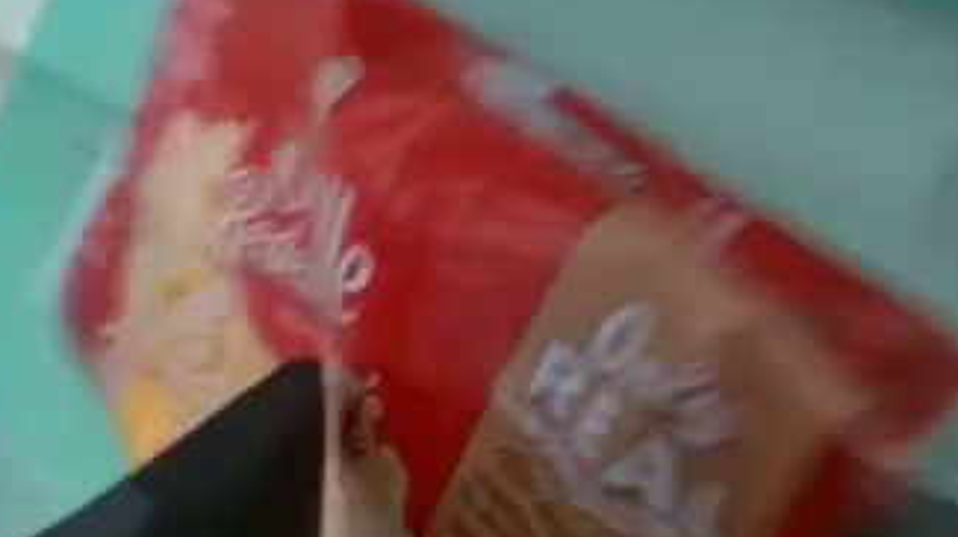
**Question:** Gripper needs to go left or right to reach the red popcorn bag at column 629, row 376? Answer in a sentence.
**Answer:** With respect to the fingers, the red popcorn bag at column 629, row 376 is located on the right.

